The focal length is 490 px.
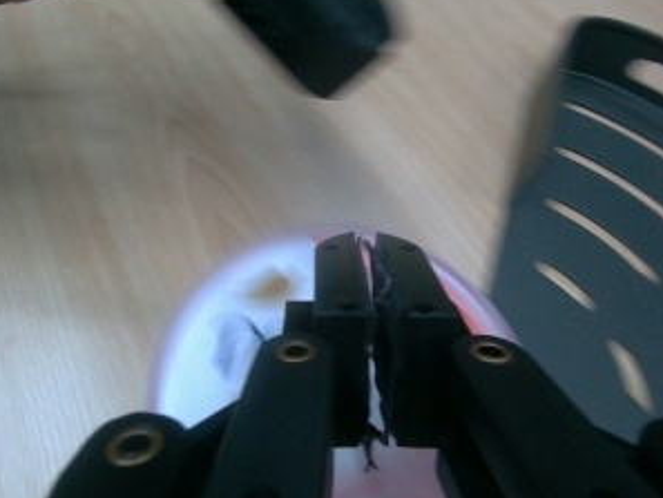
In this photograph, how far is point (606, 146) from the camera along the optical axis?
27.6 cm

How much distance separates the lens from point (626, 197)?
0.849ft

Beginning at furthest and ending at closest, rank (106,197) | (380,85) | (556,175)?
(380,85)
(556,175)
(106,197)

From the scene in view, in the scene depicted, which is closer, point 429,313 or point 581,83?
point 429,313

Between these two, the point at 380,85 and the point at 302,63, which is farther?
the point at 380,85

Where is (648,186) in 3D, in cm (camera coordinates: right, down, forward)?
(17.0, -3.4, 26.5)

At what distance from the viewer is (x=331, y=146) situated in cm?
25.3

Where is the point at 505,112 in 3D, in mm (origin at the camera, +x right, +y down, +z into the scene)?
(100, -79, 283)

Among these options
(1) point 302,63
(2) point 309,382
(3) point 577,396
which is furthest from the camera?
(3) point 577,396

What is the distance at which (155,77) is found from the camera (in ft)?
0.862

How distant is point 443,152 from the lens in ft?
0.854

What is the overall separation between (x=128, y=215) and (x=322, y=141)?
0.338 ft

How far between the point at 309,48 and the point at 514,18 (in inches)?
10.45

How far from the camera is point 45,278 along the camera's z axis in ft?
0.641

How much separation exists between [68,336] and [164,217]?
0.211 feet

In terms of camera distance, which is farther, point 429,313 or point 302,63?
point 302,63

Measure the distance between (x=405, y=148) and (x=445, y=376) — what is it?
0.197m

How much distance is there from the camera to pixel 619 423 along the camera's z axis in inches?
7.66

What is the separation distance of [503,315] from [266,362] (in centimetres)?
16.7

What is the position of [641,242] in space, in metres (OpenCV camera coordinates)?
(0.154, -0.003, 0.245)

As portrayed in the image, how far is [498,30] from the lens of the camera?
324 millimetres

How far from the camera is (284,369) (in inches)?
2.67

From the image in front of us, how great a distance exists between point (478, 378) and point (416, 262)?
0.034m
